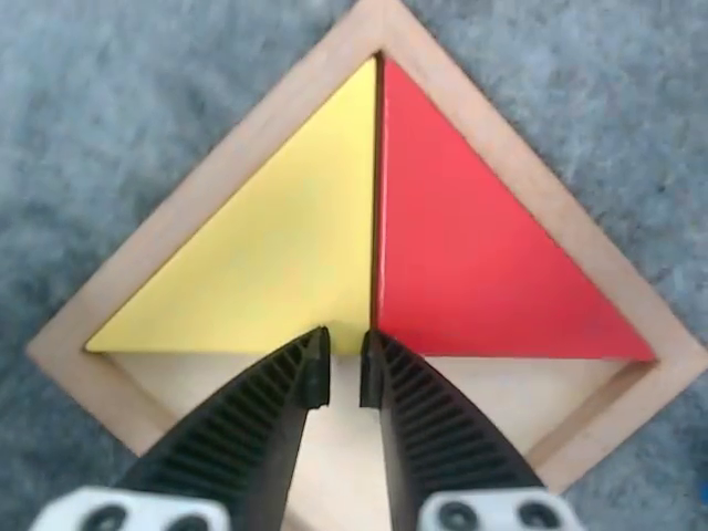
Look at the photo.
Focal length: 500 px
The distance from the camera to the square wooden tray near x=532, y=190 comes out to twelve centimetres.
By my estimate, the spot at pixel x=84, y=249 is thirteen centimetres from the camera.
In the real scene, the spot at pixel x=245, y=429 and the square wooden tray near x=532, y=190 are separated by eight centimetres, point to point.
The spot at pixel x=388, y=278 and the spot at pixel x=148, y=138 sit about seven centimetres from each other.
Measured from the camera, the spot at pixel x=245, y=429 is nine centimetres away.
